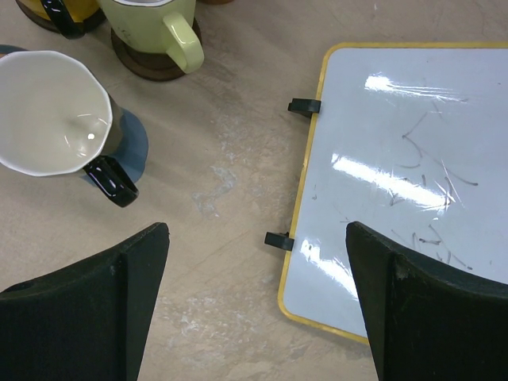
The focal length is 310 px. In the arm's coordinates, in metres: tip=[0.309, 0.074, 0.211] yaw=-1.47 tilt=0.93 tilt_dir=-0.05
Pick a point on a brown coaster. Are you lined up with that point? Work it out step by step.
Brown coaster: pixel (152, 67)
Spot straight below the gripper: (221, 212)
Gap right in the image ≈ -0.072 m
Gap up in the image ≈ 0.151 m
Image right, in the arm's axes = (cos(yaw), sin(yaw)) = (cos(-1.47), sin(-1.47)) = (0.101, -0.995)
Image up, in the arm's axes = (-sin(yaw), cos(yaw)) = (0.995, 0.101)
Move = gap right × image right + gap up × image up = -0.072 × (0.101, -0.995) + 0.151 × (0.995, 0.101) = (0.143, 0.087) m
New position = tip + move = (0.309, 0.074) + (0.143, 0.087) = (0.452, 0.161) m
Distance to move = √(0.143² + 0.087²) = 0.167 m
Lined up (within 0.02 m)? 0.167 ≥ 0.02, so no
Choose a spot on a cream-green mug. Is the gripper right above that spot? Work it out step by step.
Cream-green mug: pixel (151, 25)
Spot straight below the gripper: (221, 212)
Gap right in the image ≈ -0.063 m
Gap up in the image ≈ 0.147 m
Image right, in the arm's axes = (cos(yaw), sin(yaw)) = (cos(-1.47), sin(-1.47)) = (0.101, -0.995)
Image up, in the arm's axes = (-sin(yaw), cos(yaw)) = (0.995, 0.101)
Move = gap right × image right + gap up × image up = -0.063 × (0.101, -0.995) + 0.147 × (0.995, 0.101) = (0.140, 0.078) m
New position = tip + move = (0.309, 0.074) + (0.140, 0.078) = (0.449, 0.152) m
Distance to move = √(0.140² + 0.078²) = 0.160 m
Lined up (within 0.02 m)? 0.160 ≥ 0.02, so no
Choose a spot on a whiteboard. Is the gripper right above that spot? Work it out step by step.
Whiteboard: pixel (408, 160)
Spot straight below the gripper: (221, 212)
Gap right in the image ≈ 0.173 m
Gap up in the image ≈ 0.052 m
Image right, in the arm's axes = (cos(yaw), sin(yaw)) = (cos(-1.47), sin(-1.47)) = (0.101, -0.995)
Image up, in the arm's axes = (-sin(yaw), cos(yaw)) = (0.995, 0.101)
Move = gap right × image right + gap up × image up = 0.173 × (0.101, -0.995) + 0.052 × (0.995, 0.101) = (0.069, -0.167) m
New position = tip + move = (0.309, 0.074) + (0.069, -0.167) = (0.378, -0.093) m
Distance to move = √(0.069² + (-0.167)²) = 0.181 m
Lined up (within 0.02 m)? 0.181 ≥ 0.02, so no
